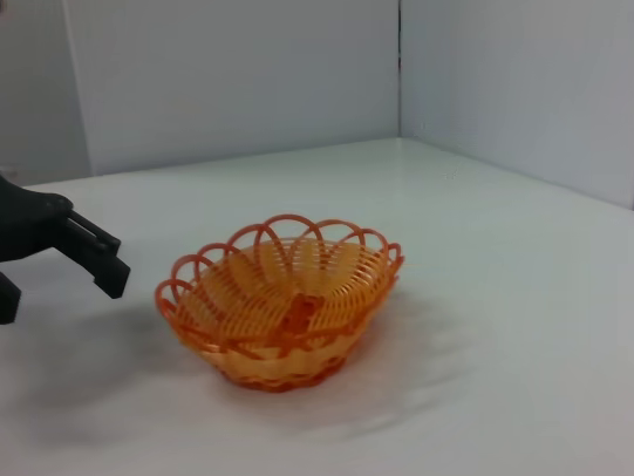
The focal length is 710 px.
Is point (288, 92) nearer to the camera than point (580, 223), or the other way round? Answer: point (580, 223)
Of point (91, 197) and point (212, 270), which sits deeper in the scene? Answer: point (91, 197)
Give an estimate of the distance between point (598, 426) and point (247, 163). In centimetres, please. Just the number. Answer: 58.6
